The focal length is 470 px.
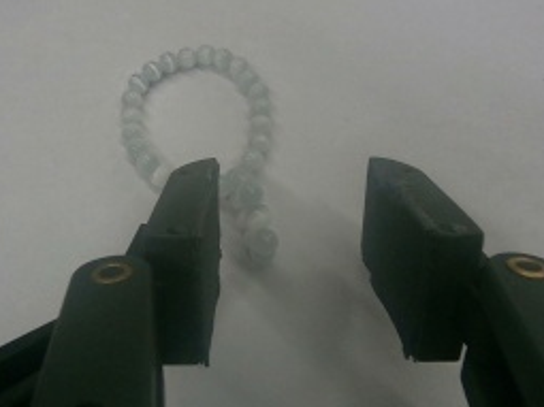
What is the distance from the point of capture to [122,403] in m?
0.049

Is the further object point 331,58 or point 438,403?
point 331,58

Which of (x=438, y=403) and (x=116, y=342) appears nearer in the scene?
(x=116, y=342)

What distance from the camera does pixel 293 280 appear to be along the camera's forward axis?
11.3 centimetres

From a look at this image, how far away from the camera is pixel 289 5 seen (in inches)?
5.92

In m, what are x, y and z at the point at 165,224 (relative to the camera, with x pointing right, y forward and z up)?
(-0.018, 0.076, -0.003)

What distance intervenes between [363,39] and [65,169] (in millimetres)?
97

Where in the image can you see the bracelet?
(197,58)

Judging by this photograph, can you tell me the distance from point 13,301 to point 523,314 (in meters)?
0.109

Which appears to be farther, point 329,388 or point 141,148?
point 141,148

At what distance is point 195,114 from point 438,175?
0.069 metres

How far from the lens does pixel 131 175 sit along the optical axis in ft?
0.410

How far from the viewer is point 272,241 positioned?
0.381ft

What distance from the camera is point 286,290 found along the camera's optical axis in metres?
0.112

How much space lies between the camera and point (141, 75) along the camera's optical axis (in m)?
0.137

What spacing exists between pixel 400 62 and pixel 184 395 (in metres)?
0.109

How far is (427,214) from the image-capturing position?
7.7cm

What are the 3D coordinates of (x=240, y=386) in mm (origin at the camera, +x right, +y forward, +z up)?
(-7, 103, -41)
